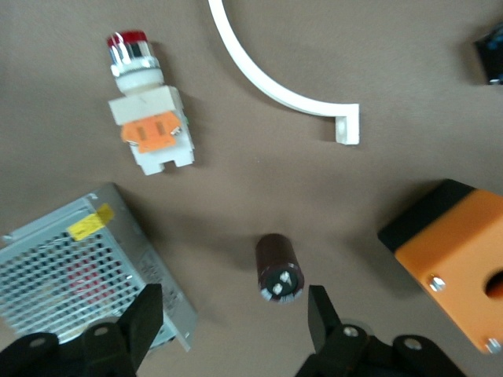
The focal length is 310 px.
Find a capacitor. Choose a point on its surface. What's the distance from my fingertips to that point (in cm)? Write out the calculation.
Where the fingertips would meet: pixel (234, 307), depth ≈ 16.4 cm
Capacitor: pixel (278, 269), depth ≈ 18.5 cm
Ahead = object depth − fingertip depth = 18.5 − 16.4 = 2.1 cm
Right of the fingertips ≈ 2.5 cm
Down from the fingertips ≈ -1.5 cm
Total distance = √(ahead² + right² + down²) = √(2.1² + 2.5² + (-1.5)²) = 3.6 cm
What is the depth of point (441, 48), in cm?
19.7
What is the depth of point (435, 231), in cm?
19.0
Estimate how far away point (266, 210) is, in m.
0.223
